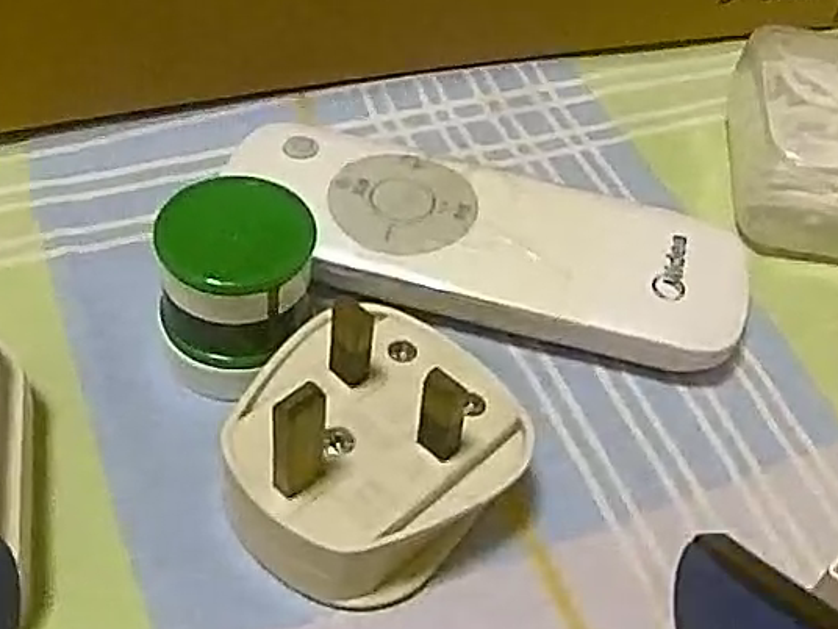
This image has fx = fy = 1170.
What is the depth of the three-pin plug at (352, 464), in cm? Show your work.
Physical size ≈ 5.2 cm
Edge pixels: (259, 560), (464, 350)
Apparent size = √((464 - 259)² + (560 - 350)²) = 293 px
Distance from the camera = focal length · physical size / apparent size = 1170 · 5.2 / 293 = 20.8 cm
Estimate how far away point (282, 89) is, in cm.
29.4
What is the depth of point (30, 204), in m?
0.263
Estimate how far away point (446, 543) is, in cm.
20.0
